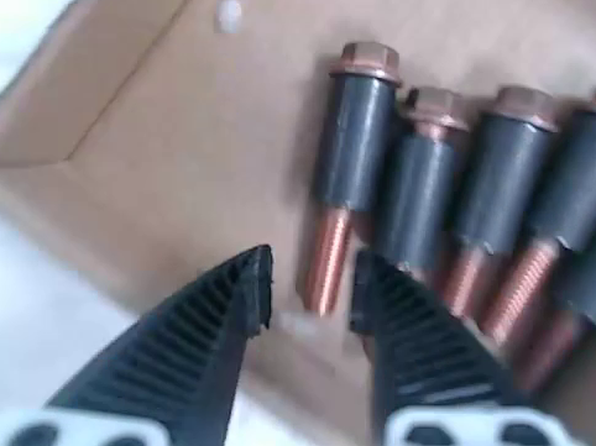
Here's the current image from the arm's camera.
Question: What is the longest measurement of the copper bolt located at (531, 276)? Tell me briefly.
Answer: Estimated 3.2 cm.

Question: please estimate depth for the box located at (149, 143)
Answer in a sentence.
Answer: I'd estimate 17.2 cm.

